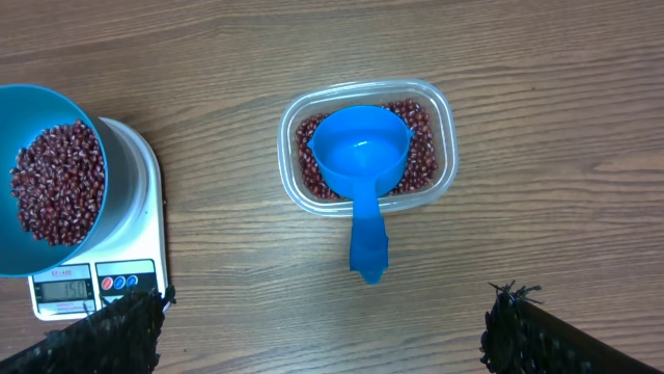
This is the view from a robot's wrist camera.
If you measured straight from point x=554, y=211 to point x=529, y=206 with a ruler, what would you get in inches?
Answer:
1.1 in.
If you measured straight from point x=467, y=88 to point x=117, y=109 with a ruler, what would you get in inches?
Answer:
16.0 in.
If you measured straight from point x=270, y=228 to point x=338, y=106 with a ruler, what would you get in inches?
Answer:
6.1 in.
